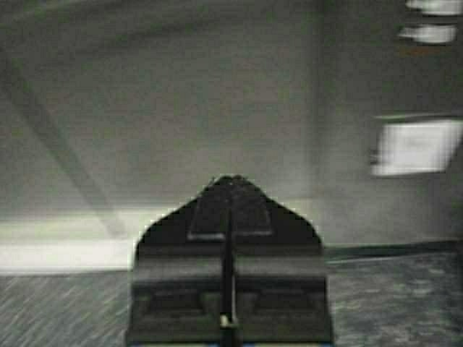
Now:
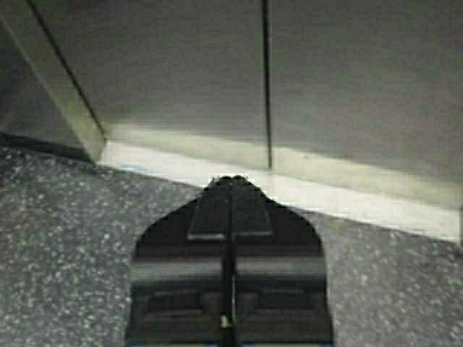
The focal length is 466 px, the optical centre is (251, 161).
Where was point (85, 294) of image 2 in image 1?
out of view
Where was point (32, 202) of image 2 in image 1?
out of view
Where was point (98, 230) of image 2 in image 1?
out of view
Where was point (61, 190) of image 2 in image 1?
out of view
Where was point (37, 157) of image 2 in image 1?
out of view
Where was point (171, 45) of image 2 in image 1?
out of view
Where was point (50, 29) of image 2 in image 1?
out of view
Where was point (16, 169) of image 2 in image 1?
out of view
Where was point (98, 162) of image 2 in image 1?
out of view
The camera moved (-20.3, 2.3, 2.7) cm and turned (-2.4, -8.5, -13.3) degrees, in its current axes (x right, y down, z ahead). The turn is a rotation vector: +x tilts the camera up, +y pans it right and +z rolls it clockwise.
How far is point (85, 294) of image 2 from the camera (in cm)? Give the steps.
Match in image 1: out of view, so can't triangulate
Depth ≈ 88.9 cm
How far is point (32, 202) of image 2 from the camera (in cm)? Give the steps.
Match in image 1: out of view, so can't triangulate
Depth ≈ 99.9 cm
